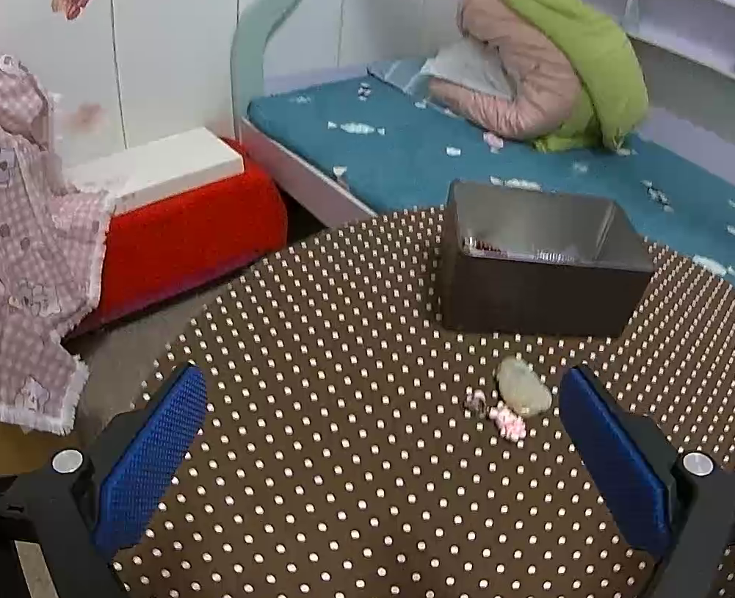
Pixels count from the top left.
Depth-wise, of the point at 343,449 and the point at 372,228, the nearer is the point at 343,449.
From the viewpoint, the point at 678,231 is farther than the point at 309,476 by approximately seventy-two centimetres.
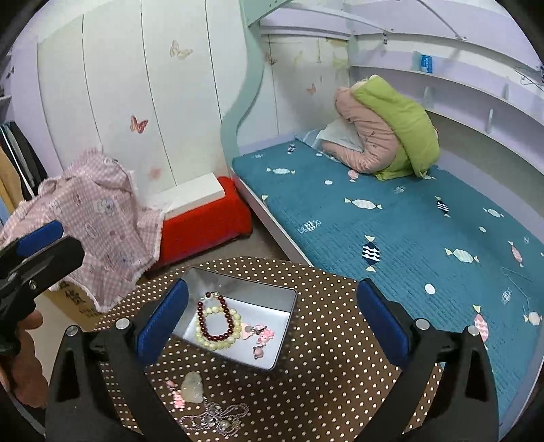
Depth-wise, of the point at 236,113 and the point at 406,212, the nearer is the point at 406,212.
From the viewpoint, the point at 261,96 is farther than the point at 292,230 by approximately forty-two centimetres.
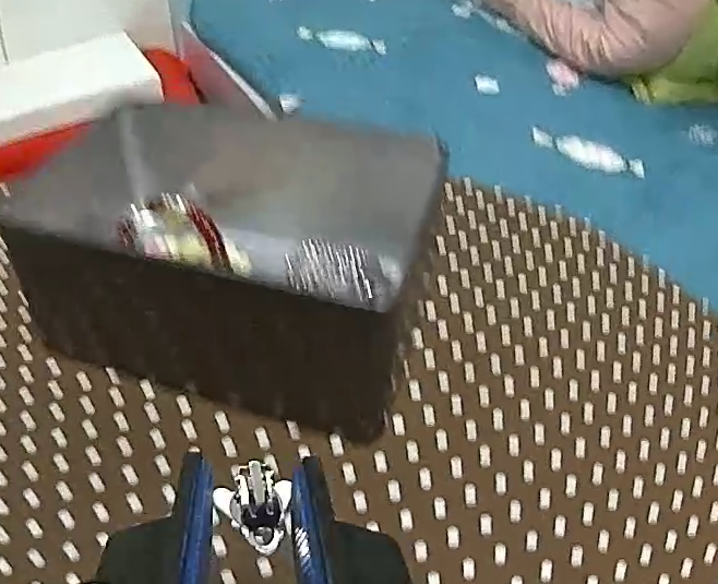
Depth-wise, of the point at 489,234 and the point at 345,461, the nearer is the point at 345,461.
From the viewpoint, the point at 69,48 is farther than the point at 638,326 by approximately one hundred centimetres.
